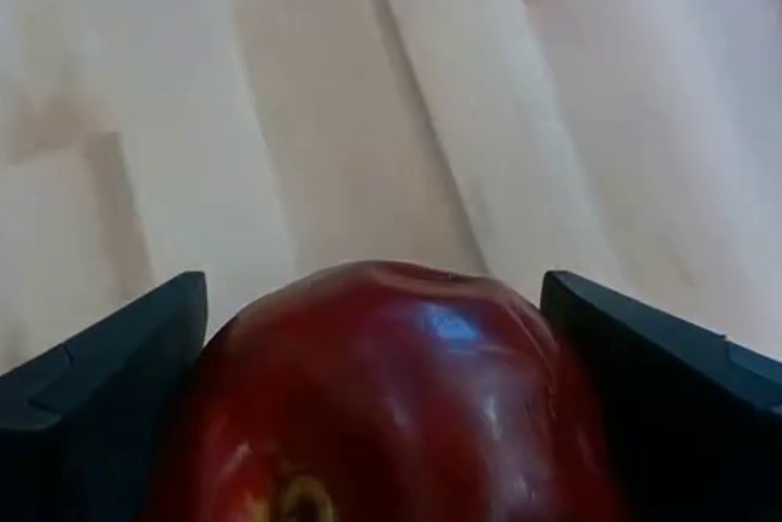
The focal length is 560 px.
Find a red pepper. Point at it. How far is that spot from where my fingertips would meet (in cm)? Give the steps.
Where the fingertips would meet: pixel (391, 306), depth ≈ 10.9 cm
Red pepper: pixel (391, 403), depth ≈ 6.9 cm
Forward = object depth − fingertip depth = 6.9 − 10.9 = -4.0 cm
Right of the fingertips ≈ -0.4 cm
Down from the fingertips ≈ 0.5 cm
Total distance = √(forward² + right² + down²) = √((-4.0)² + (-0.4)² + 0.5²) = 4.1 cm
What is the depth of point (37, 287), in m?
0.175
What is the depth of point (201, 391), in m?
0.080
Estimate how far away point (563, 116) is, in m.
0.169
